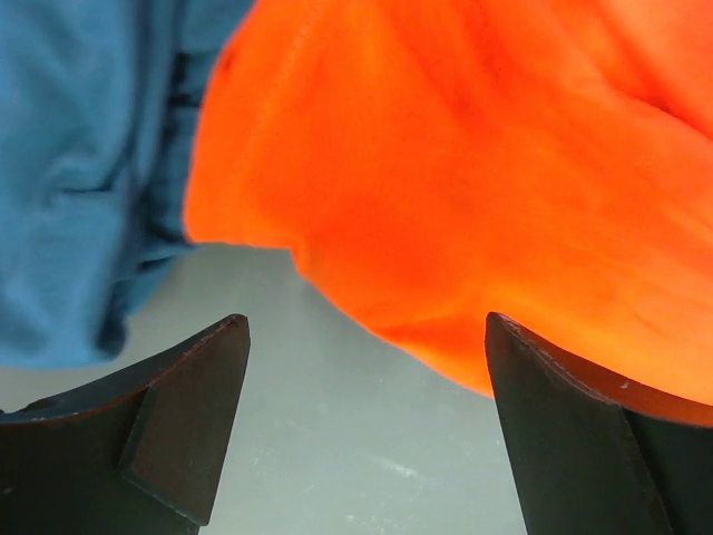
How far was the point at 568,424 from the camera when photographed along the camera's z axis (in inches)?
3.40

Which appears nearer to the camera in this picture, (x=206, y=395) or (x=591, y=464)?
(x=591, y=464)

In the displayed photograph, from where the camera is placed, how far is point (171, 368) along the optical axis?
0.311 ft

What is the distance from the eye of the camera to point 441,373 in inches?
7.52

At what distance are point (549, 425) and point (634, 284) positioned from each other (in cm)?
9.7

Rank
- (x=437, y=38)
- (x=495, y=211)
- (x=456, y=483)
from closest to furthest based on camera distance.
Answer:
(x=437, y=38)
(x=495, y=211)
(x=456, y=483)

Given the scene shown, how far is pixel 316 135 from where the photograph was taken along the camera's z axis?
0.457ft

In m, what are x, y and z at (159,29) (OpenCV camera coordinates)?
(-0.059, -0.069, 0.125)

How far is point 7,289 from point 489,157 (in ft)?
0.562

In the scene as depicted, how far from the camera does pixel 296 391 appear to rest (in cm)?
20.0

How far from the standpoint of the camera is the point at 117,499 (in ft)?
0.240

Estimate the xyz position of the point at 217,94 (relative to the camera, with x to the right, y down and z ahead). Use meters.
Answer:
(-0.044, -0.053, 0.133)

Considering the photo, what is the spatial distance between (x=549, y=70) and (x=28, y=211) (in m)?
0.175

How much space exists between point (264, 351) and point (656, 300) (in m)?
0.161

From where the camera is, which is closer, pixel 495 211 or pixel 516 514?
pixel 495 211

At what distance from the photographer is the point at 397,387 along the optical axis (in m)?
0.195

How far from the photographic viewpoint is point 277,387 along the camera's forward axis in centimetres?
20.0

